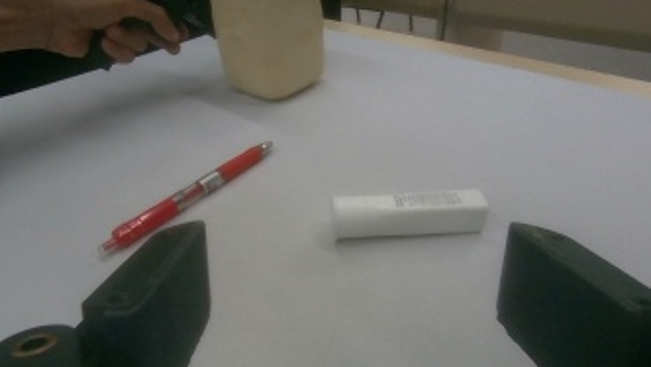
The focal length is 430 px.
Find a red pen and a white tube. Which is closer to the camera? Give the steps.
Red pen: pixel (187, 195), depth ≈ 28.7 cm
White tube: pixel (410, 212), depth ≈ 24.2 cm
Compare the depths: 24.2 < 28.7
Answer: white tube
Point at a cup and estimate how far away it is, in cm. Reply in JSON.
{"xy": [267, 36], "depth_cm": 37.3}
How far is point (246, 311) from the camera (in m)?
0.218
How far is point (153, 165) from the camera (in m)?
0.335
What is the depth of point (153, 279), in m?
0.070
